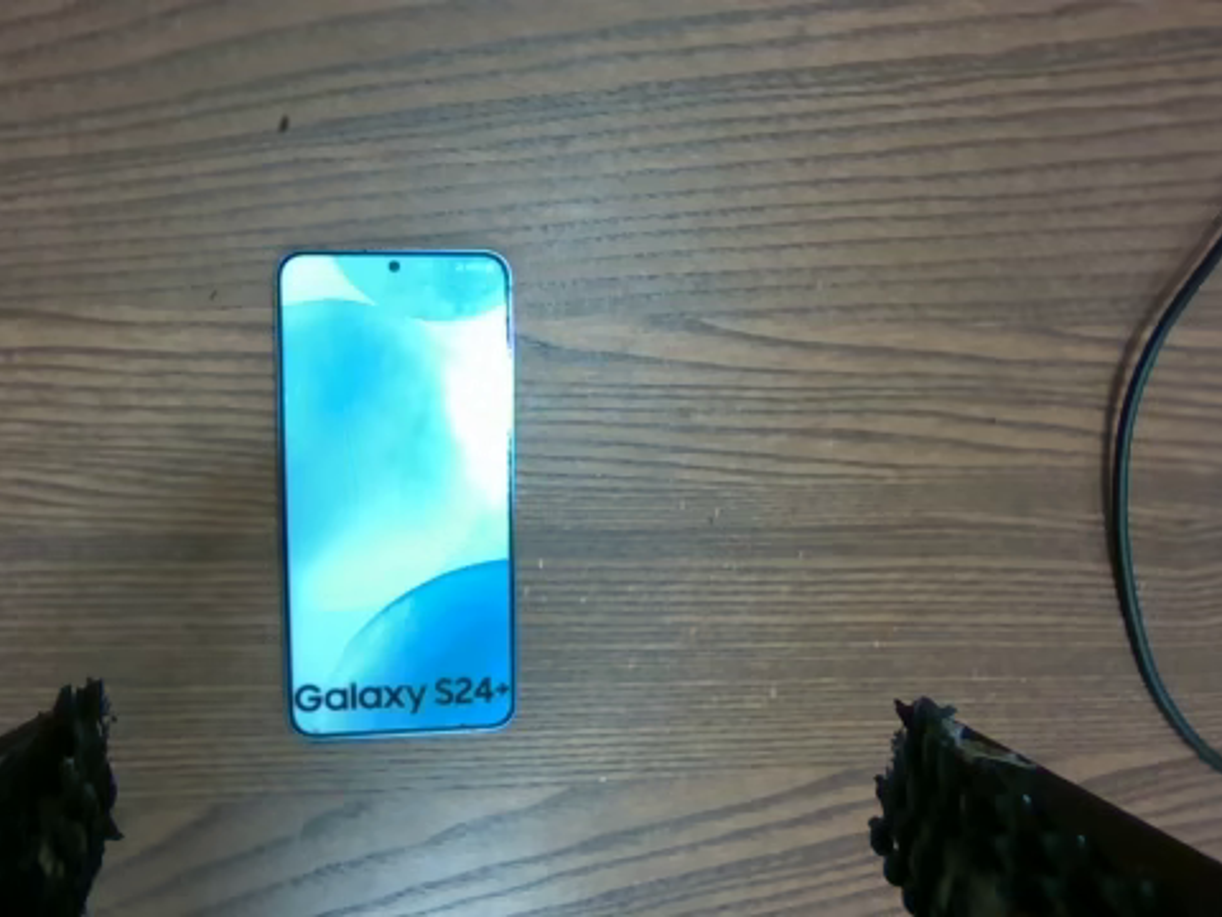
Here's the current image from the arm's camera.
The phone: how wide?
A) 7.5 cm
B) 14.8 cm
A
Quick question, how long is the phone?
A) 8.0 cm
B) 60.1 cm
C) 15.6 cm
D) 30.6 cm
C
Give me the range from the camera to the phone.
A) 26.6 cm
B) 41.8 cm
A
